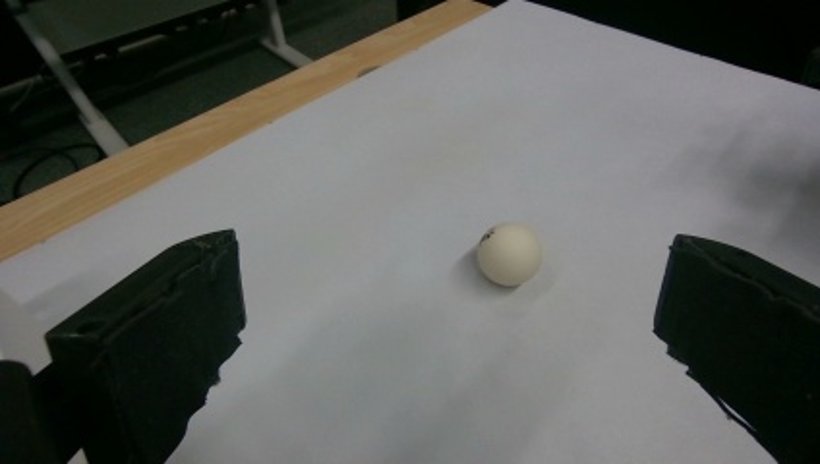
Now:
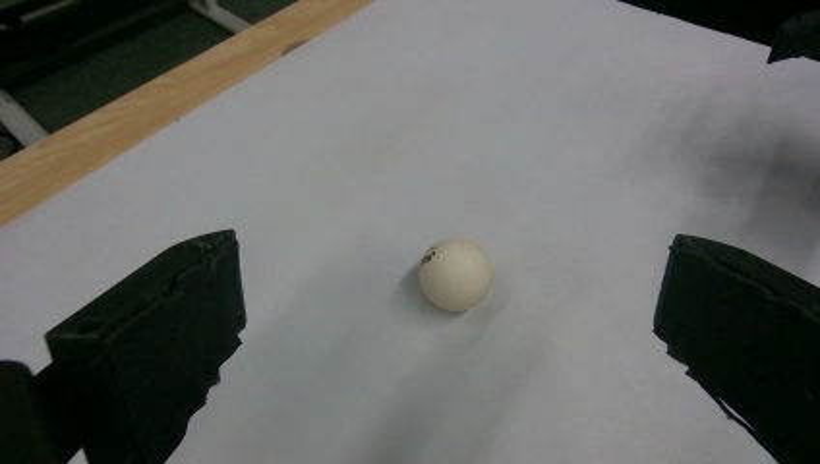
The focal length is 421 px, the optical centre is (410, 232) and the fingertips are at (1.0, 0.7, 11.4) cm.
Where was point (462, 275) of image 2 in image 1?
[516, 252]
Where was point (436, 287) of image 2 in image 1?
[491, 263]
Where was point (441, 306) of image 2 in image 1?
[496, 281]
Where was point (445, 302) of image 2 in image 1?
[499, 277]
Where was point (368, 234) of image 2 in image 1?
[431, 222]
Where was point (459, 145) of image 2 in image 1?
[514, 155]
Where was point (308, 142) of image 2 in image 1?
[379, 146]
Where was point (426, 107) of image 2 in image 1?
[486, 123]
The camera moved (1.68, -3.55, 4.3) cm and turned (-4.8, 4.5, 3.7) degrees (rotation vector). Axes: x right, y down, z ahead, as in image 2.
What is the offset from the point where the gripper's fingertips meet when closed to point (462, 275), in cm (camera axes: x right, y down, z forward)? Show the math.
In image 1: (516, 252)
Lens distortion: small
With the camera's turn undone = (516, 252) rotated by (4.8, -4.5, -3.7) degrees = (481, 211)
Disparity in y = 211 - 275 = -64 px
Pixels from centre = 211 - 232 = -21 px
Depth = (focal length * move down - pixels from centre * move ahead) / disparity = (421 * (-3.55) - (-21) * 4.3) / (-64) = (-1494.55 - (-90.3)) / (-64) = -1404.25 / (-64) = 21.9 cm
Right of the camera = (x - centre x) * depth / focal length = (462 - 410) * 21.9 / 421 = 2.7 cm
Down from the camera = (y - centre y) * depth / focal length = (275 - 232) * 21.9 / 421 = 2.2 cm
Offset = (right, down, depth) - fingertips = (2.7, 2.2, 21.9) - (1.0, 0.7, 11.4) = (1.7, 1.5, 10.5) cm
Between the fingers? no
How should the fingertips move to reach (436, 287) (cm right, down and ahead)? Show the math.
In image 1: (491, 263)
Lens distortion: small
With the camera's turn undone = (491, 263) rotated by (4.8, -4.5, -3.7) degrees = (458, 223)
Disparity in y = 223 - 287 = -64 px
Pixels from centre = 223 - 232 = -9 px
Depth = (focal length * move down - pixels from centre * move ahead) / disparity = (421 * (-3.55) - (-9) * 4.3) / (-64) = (-1494.55 - (-38.7)) / (-64) = -1455.85 / (-64) = 22.7 cm
Right of the camera = (x - centre x) * depth / focal length = (436 - 410) * 22.7 / 421 = 1.4 cm
Down from the camera = (y - centre y) * depth / focal length = (287 - 232) * 22.7 / 421 = 3.0 cm
Offset = (right, down, depth) - fingertips = (1.4, 3.0, 22.7) - (1.0, 0.7, 11.4) = (0.4, 2.3, 11.3) cm
Between the fingers? no
